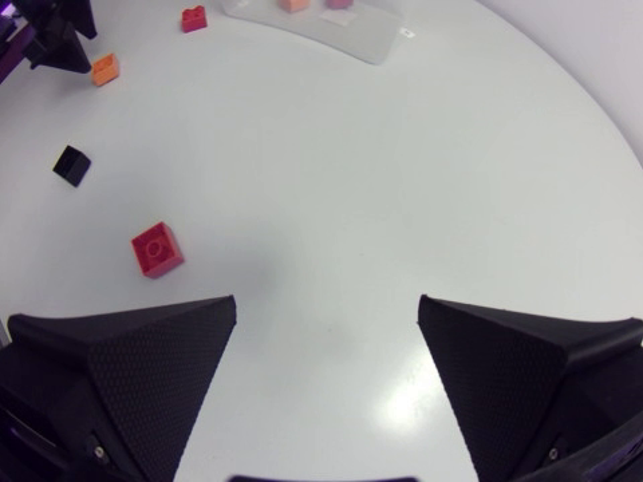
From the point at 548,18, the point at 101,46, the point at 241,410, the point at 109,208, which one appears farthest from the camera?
the point at 548,18

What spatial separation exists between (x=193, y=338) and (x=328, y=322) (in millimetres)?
157

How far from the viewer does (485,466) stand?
54 millimetres

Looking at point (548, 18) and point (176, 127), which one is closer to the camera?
point (176, 127)

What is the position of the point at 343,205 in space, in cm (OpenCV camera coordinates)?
(1.8, -2.9, 24.9)

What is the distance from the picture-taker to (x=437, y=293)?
23.6cm

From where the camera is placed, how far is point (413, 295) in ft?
0.767

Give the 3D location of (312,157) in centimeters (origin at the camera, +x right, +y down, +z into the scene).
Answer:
(-0.8, -7.3, 25.9)

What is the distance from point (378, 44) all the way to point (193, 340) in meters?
0.366

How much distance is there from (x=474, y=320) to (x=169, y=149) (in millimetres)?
278

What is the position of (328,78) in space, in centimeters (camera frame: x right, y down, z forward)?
(0.7, -17.0, 28.7)

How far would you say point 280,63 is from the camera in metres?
0.288

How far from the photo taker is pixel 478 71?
0.317 m

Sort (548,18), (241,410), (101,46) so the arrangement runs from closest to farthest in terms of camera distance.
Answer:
(241,410), (101,46), (548,18)

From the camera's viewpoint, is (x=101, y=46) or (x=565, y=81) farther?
(x=565, y=81)

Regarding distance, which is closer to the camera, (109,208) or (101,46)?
(109,208)

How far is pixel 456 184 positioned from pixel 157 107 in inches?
12.26

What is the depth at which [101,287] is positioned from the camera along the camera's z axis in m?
0.213

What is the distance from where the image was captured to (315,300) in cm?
22.7

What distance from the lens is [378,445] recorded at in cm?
19.9

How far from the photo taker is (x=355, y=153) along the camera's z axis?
10.38 inches

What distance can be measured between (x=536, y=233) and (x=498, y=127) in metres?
0.130

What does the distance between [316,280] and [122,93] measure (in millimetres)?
304
